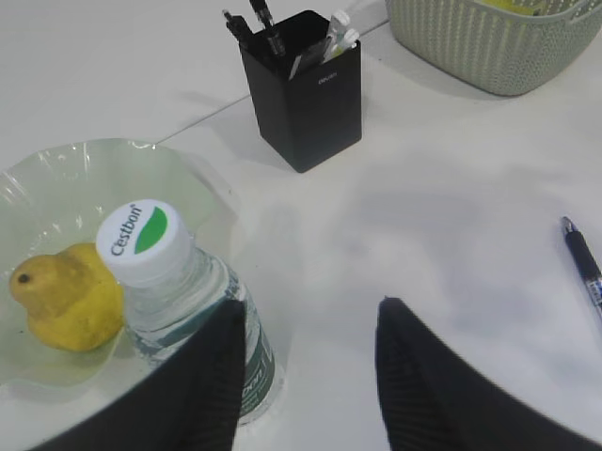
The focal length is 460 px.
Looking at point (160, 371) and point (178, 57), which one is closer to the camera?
point (160, 371)

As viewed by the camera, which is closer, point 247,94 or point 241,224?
point 241,224

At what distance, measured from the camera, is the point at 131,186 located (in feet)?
1.331

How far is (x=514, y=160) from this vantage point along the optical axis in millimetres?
410

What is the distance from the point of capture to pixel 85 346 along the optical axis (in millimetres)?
319

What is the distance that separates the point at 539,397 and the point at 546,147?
0.741 feet

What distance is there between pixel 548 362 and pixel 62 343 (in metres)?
0.318

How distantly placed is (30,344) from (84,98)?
0.307 metres

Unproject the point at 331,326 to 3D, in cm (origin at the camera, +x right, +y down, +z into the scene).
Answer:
(2.2, 8.4, 33.2)

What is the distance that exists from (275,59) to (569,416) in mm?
338

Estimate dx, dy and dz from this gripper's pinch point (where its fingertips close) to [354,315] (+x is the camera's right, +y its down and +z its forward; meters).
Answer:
(0.036, 0.045, 0.215)

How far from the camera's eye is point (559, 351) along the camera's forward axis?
303mm

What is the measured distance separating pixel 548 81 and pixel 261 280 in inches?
13.84

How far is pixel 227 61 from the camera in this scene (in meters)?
0.558

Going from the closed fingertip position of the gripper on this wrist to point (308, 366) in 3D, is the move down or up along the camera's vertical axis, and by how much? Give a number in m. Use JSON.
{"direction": "down", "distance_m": 0.075}

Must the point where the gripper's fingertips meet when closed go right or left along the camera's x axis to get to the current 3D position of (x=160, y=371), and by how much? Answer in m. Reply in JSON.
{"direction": "left", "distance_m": 0.028}

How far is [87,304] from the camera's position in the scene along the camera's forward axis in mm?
306

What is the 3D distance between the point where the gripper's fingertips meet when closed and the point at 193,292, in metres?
0.090

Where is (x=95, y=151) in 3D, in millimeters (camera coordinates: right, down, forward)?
(-179, -51, 404)

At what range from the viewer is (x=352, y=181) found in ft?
1.366

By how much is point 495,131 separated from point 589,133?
3.11 inches

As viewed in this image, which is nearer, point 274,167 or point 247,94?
point 274,167

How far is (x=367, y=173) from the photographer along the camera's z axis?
421 millimetres

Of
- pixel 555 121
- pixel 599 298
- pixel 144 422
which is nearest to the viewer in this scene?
pixel 144 422

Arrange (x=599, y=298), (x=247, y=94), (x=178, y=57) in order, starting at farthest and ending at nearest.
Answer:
(x=178, y=57) → (x=247, y=94) → (x=599, y=298)

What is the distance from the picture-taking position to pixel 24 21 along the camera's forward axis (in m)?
0.681

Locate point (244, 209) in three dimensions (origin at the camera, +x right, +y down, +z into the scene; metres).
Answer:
(-0.051, -0.001, 0.411)
